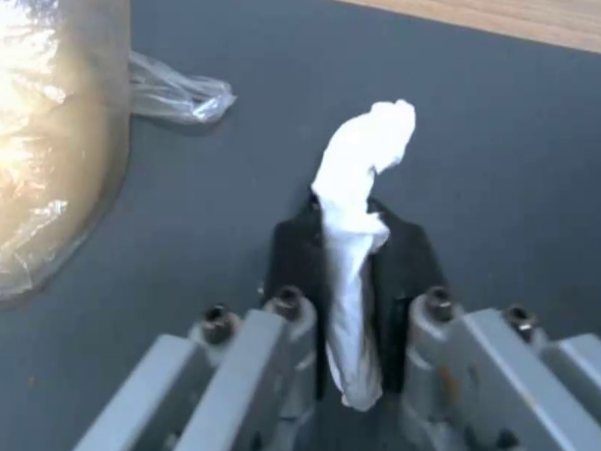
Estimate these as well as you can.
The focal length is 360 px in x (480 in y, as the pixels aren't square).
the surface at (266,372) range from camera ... 68 mm
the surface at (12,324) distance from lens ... 108 mm
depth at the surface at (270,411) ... 70 mm
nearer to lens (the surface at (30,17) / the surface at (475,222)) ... the surface at (30,17)
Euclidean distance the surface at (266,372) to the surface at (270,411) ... 7 mm
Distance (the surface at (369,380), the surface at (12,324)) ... 106 mm
